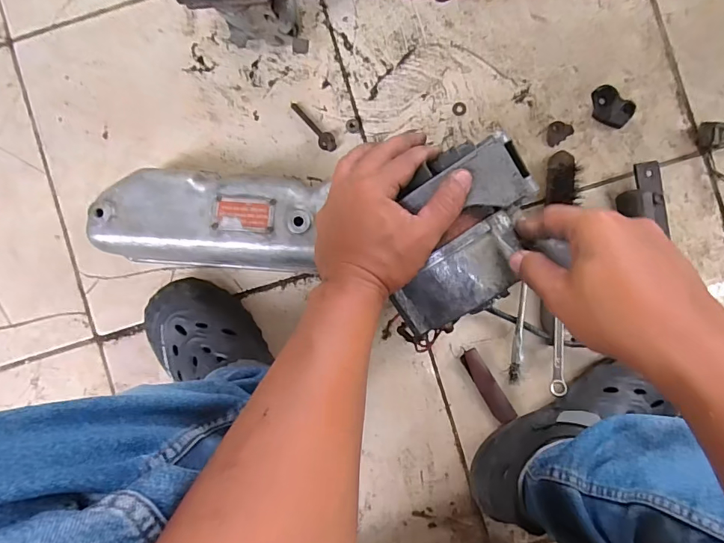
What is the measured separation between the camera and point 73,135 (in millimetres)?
579

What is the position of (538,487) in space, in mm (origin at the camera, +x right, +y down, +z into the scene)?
(169, 205, 409)

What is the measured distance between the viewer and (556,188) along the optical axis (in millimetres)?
515

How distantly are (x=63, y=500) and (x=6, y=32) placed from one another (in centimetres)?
65.0

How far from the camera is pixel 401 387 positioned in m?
0.559

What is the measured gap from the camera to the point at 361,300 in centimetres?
29.6

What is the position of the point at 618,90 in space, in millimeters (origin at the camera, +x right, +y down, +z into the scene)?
(328, -230, 541)

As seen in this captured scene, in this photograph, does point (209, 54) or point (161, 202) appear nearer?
point (161, 202)

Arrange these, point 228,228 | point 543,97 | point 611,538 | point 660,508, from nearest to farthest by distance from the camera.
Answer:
point 660,508 < point 611,538 < point 228,228 < point 543,97

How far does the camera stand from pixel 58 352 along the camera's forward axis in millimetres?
596

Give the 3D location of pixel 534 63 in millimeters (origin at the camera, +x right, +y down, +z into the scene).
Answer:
(219, -263, 543)

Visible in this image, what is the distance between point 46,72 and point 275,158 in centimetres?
31.5

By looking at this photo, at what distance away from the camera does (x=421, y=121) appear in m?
0.557

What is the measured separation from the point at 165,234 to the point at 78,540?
37.1cm

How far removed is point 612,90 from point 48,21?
0.722 metres

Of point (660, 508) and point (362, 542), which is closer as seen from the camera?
point (660, 508)

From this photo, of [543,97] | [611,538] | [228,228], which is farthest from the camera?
[543,97]

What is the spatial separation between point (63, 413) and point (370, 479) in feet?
1.320

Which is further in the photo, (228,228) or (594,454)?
(228,228)

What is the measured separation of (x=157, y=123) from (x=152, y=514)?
0.511 m

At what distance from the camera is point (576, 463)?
395 mm

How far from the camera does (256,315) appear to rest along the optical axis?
0.572 metres

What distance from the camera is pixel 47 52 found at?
585 mm
